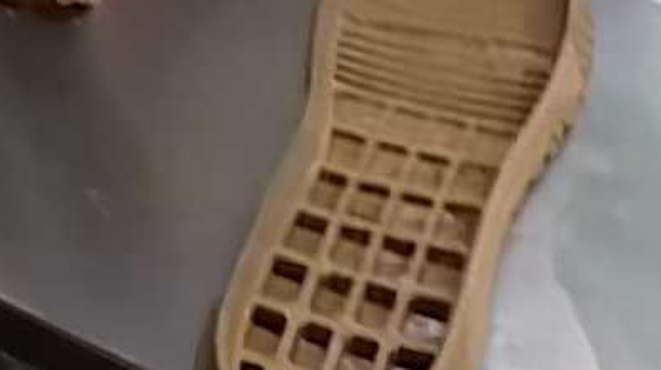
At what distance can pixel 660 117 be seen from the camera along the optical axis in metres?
0.459

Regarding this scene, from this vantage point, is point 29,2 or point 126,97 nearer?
point 29,2

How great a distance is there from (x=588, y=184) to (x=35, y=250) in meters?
0.293

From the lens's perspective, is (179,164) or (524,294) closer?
(524,294)

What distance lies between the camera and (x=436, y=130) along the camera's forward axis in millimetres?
451

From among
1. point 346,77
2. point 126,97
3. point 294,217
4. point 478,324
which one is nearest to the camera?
point 478,324

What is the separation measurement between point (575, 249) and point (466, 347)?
7.4 centimetres

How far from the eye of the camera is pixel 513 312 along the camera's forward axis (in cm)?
41.7

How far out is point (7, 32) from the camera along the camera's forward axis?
0.543m

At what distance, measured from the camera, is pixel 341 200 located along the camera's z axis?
432 mm

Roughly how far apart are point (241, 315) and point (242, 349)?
1.1 centimetres

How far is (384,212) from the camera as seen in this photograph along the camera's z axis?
1.407ft

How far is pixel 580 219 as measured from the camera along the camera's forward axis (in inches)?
17.24

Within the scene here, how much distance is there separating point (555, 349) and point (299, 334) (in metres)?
0.088

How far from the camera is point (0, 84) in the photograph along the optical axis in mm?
556

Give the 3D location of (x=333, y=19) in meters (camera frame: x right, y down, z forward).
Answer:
(0.001, -0.067, 0.483)

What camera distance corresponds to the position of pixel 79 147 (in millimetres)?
595

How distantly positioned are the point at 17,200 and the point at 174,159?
7.9 centimetres

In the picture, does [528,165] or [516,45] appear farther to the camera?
[516,45]

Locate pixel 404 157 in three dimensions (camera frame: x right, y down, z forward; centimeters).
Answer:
(2.8, -1.0, 44.3)

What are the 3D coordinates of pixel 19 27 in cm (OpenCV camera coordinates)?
(-13.9, -7.1, 54.6)

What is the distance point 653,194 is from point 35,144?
29.7 cm

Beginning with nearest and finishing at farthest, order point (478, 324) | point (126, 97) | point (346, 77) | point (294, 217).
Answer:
point (478, 324)
point (294, 217)
point (346, 77)
point (126, 97)
